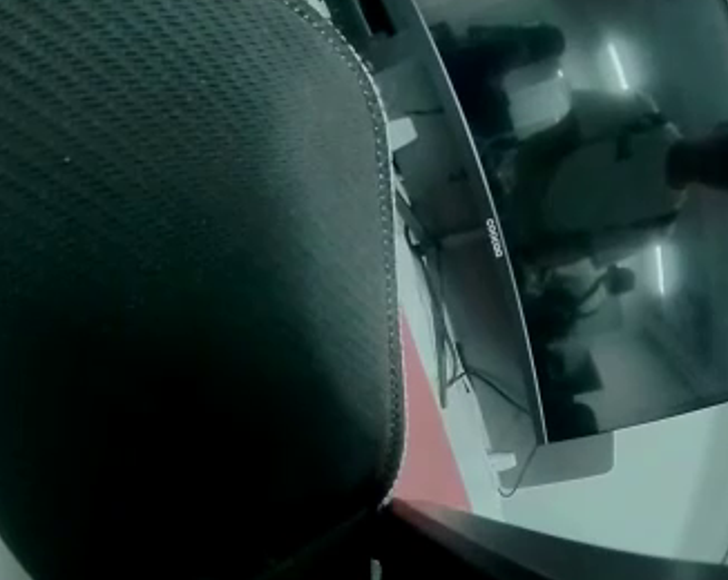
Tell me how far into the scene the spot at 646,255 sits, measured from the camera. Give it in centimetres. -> 32.3 cm
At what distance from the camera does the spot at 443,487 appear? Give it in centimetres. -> 29.2 cm
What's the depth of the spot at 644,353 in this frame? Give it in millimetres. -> 351 mm
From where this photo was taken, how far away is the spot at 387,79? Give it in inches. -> 18.1 in
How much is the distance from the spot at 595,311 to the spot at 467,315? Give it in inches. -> 8.0 in
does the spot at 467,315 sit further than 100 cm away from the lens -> no
